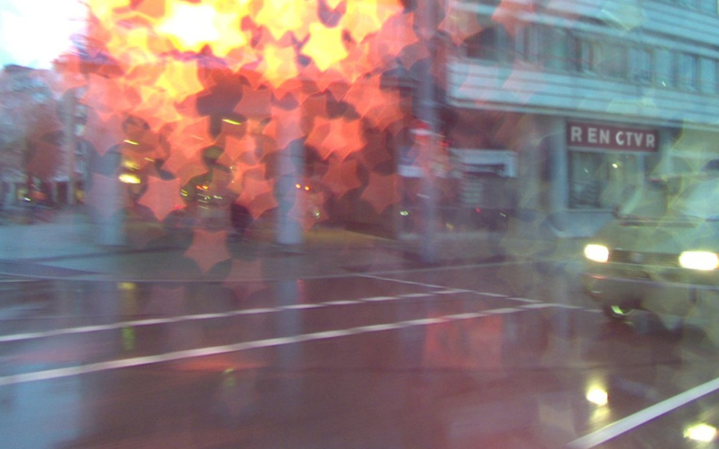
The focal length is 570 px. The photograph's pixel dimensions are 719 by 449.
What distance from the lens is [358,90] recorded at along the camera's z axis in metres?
18.3

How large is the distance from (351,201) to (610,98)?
10319mm

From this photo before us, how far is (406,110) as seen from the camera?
64.5 ft

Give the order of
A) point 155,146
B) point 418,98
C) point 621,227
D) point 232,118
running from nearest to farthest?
point 621,227
point 418,98
point 232,118
point 155,146

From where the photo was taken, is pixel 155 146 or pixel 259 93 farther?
pixel 155 146

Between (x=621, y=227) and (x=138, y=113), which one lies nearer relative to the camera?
(x=621, y=227)

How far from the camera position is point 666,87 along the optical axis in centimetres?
2177

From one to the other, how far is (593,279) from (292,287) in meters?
11.5

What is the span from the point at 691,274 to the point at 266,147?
59.2ft

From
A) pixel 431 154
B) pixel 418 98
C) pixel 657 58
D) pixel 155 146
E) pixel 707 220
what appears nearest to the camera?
pixel 707 220

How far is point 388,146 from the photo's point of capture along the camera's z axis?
66.8 feet

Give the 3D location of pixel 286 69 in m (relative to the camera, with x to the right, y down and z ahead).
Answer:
(-2.15, -4.36, 16.47)

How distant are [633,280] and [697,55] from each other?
2299 centimetres

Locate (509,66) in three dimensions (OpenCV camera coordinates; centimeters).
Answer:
(491, -497, 1843)

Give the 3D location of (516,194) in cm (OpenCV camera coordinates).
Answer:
(586, -109, 2138)

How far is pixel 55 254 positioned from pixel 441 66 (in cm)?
1111

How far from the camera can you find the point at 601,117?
67.5 feet

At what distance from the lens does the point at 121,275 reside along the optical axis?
12.0 metres

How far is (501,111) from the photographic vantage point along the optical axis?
64.5 feet

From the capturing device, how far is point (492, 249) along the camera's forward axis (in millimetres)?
17026

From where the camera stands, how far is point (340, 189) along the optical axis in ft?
78.4

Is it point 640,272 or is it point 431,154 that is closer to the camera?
point 640,272

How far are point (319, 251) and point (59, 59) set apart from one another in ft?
28.7
